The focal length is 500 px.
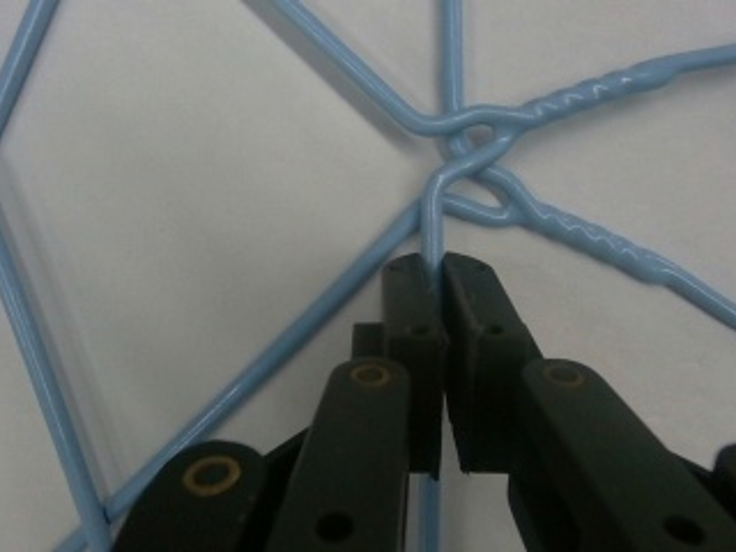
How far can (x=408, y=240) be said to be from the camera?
11.2 centimetres

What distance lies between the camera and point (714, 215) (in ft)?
0.351

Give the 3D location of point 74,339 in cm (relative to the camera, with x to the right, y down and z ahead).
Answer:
(-6.8, 1.5, 11.7)

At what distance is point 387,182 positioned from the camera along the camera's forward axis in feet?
0.369

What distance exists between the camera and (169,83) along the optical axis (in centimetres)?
11.7

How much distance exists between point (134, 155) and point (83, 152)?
0.012 metres

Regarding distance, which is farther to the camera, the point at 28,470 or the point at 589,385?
the point at 28,470

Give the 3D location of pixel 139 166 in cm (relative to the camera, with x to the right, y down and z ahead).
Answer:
(-5.3, -2.5, 11.7)

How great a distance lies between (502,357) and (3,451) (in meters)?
0.118

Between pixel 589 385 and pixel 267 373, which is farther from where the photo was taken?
pixel 267 373

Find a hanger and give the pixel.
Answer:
[543, 104]

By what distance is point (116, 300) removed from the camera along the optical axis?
117 mm

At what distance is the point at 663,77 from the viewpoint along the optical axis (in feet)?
0.345

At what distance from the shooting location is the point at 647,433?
0.177 ft

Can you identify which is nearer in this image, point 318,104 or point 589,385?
point 589,385

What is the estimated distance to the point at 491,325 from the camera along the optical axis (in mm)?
70

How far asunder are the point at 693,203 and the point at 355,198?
75mm

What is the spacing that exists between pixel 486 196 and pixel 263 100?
0.181 feet
